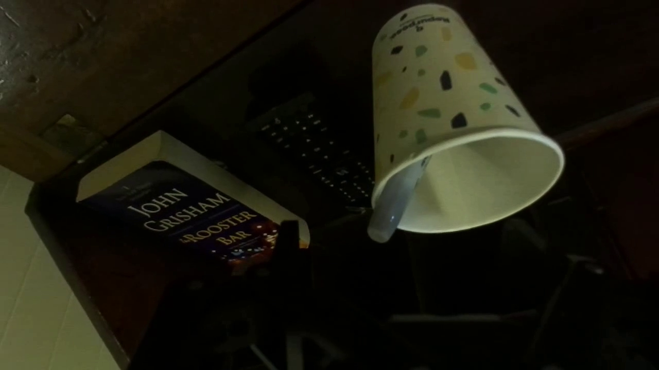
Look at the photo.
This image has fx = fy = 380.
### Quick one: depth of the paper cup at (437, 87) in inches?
7 inches

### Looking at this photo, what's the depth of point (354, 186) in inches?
13 inches

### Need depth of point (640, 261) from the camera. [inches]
11 inches

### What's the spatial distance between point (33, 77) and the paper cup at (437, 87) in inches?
10 inches

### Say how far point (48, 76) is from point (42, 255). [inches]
24 inches

